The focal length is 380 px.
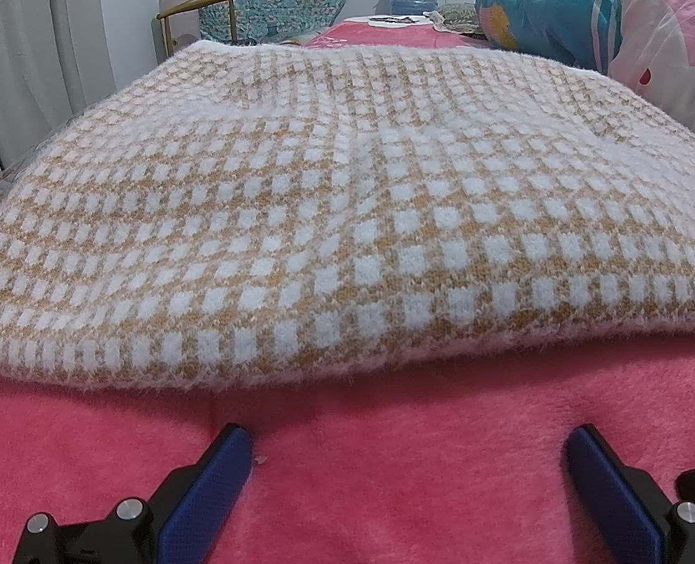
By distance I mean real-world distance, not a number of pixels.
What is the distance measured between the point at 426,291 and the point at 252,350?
1.75 inches

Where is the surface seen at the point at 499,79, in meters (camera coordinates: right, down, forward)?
(0.089, -0.130, 0.201)

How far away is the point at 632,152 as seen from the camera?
0.152m

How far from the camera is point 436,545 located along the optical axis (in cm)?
7.2

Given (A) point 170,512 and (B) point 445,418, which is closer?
(A) point 170,512

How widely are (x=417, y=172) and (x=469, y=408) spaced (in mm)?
73

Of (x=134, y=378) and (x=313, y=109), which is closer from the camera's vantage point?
(x=134, y=378)

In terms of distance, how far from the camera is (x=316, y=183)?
12.6 centimetres

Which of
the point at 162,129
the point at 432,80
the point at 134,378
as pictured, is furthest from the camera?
the point at 432,80

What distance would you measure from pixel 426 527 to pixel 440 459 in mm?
19

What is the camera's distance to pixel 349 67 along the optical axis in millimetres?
212

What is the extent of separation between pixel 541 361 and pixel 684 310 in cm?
5.7

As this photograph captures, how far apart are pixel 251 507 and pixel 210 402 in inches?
1.26

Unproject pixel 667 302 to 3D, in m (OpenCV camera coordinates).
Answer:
(0.102, 0.004, 0.090)

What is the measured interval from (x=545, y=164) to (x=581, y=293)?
0.172 feet

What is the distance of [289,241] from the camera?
0.108 meters

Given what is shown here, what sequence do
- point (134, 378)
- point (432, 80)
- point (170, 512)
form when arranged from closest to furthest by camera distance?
point (170, 512) → point (134, 378) → point (432, 80)

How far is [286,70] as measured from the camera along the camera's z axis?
0.700 ft

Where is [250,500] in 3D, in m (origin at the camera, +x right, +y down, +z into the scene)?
(-0.028, 0.058, 0.089)

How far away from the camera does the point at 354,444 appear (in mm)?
95

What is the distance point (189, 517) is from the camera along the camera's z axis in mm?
67

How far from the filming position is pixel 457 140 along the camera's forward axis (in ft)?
0.436

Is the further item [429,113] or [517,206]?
[429,113]
